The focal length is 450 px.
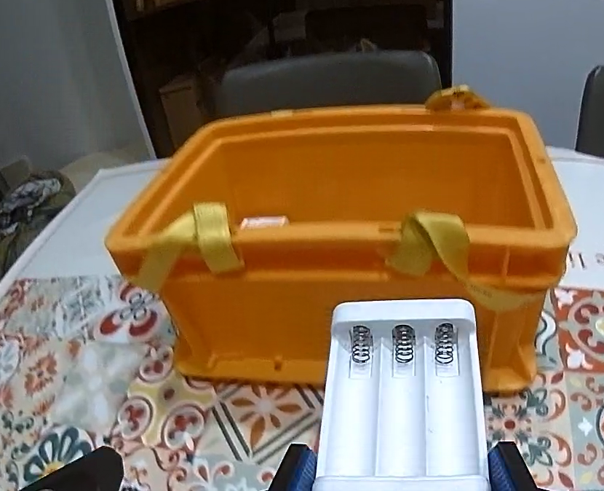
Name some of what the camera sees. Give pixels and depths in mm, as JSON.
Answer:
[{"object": "orange crate", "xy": [261, 313], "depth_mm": 305}, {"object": "white USB battery charger", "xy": [400, 416], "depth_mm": 116}]

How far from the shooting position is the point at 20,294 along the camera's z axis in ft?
1.83

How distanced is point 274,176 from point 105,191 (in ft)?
1.47

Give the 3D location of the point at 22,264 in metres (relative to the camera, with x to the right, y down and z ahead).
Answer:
(-0.450, 0.003, 0.620)

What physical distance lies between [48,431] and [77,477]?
0.31 meters

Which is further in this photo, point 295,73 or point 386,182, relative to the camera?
point 295,73

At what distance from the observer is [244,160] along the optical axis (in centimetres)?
42.7

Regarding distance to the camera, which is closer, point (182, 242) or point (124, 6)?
point (182, 242)

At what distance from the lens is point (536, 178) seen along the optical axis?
0.26 m

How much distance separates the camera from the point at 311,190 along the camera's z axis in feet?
1.41

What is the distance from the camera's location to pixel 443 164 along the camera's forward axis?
381mm

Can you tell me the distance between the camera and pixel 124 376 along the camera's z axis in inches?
15.38

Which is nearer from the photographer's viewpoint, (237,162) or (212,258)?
(212,258)

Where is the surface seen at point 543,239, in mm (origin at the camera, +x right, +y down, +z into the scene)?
(123, -7, 208)

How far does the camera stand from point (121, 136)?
1.70 m

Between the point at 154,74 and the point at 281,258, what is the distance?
121.4 centimetres

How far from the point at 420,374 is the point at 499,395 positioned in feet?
0.70

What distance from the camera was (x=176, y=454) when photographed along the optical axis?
0.31m
